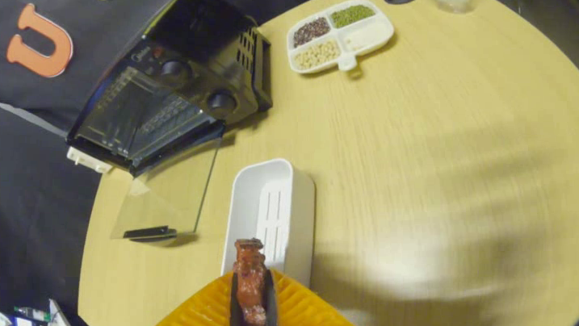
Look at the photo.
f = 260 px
Q: Find the distance between the dark handle seen at (149, 232) and the camera. Tell me briefly.
A: I'd estimate 33.8 centimetres.
Q: How much more remote from the camera is point (56, 131) than the wooden table seen at (456, 183)? Tell me briefly.
A: Roughly 53.5 centimetres.
Q: How far away from the viewer does point (206, 318) sit? Tell me briefly.
A: Its depth is about 8.4 centimetres.
Q: What's the camera depth reading for point (113, 183)? Tell me briefly.
A: The camera is 68.0 centimetres from point (113, 183).
